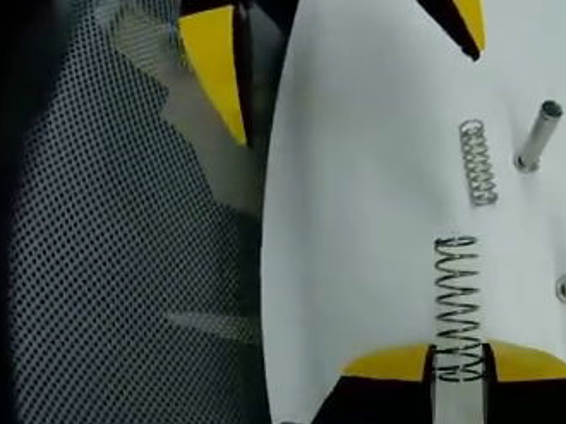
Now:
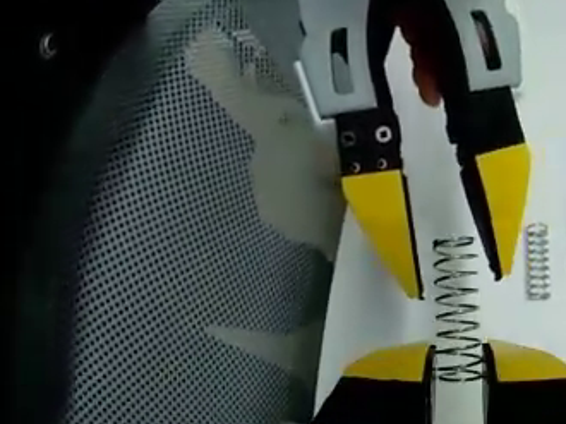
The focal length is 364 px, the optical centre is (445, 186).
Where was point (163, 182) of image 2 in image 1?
[78, 145]
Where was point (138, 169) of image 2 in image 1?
[53, 135]
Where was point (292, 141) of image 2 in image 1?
hidden
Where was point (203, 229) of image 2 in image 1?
[122, 186]
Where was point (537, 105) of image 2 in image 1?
hidden
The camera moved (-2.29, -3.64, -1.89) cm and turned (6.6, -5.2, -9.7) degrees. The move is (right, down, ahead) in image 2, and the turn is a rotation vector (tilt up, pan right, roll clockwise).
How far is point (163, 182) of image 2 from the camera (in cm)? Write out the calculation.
Match in image 1: (78, 145)
Lens distortion: too large to triangulate
Estimated depth ~ 15.3 cm
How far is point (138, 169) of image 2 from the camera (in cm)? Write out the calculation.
Match in image 1: (53, 135)
Lens distortion: too large to triangulate
Estimated depth ~ 13.8 cm
